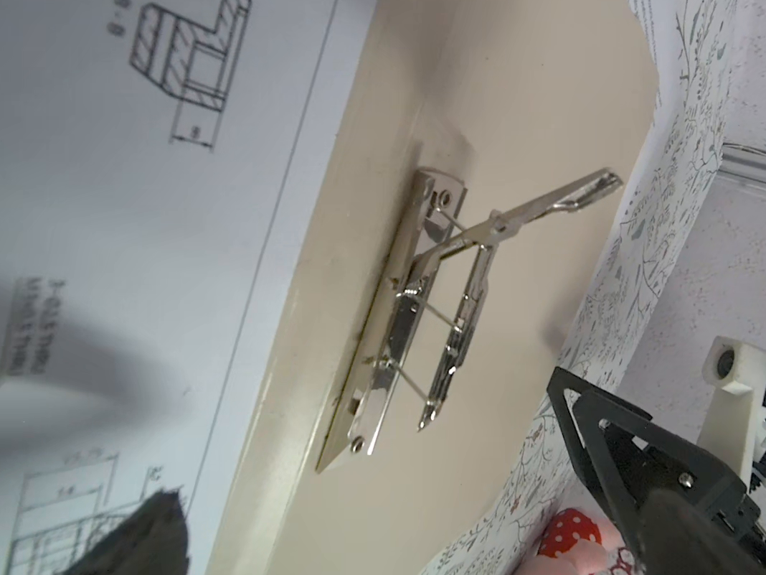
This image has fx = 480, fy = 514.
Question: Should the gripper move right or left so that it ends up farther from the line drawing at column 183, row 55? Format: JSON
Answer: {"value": "right"}

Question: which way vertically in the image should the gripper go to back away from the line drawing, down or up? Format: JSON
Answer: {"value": "down"}

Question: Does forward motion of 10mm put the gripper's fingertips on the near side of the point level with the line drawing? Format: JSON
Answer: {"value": true}

